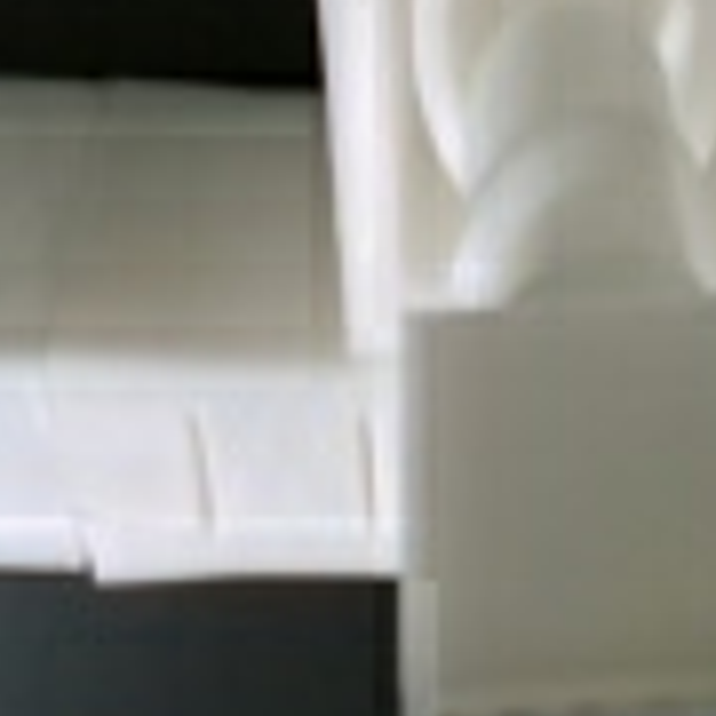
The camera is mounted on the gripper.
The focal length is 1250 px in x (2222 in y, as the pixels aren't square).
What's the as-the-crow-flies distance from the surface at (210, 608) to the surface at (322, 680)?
~2.0 cm

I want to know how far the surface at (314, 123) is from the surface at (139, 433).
~3.2 cm

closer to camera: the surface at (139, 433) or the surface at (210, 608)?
the surface at (139, 433)

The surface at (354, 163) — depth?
~13.5 cm

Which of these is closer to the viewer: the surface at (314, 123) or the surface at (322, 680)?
the surface at (314, 123)

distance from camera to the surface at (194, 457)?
~15.6 cm

